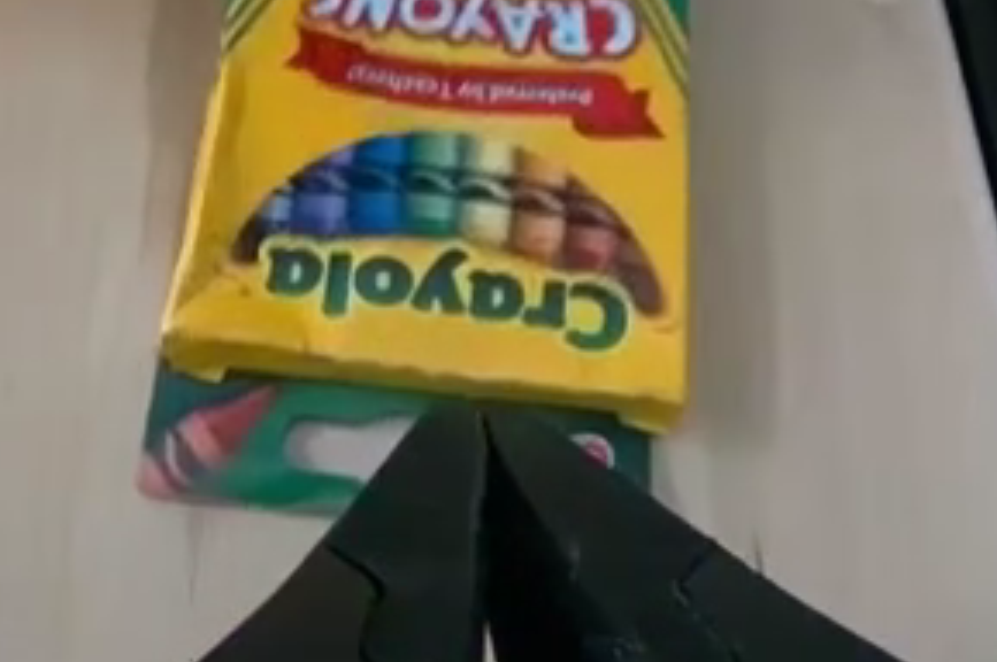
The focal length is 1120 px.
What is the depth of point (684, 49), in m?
0.174
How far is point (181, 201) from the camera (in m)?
0.172
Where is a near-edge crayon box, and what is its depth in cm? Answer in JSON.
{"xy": [439, 187], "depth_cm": 16.2}
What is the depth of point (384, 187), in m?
0.161
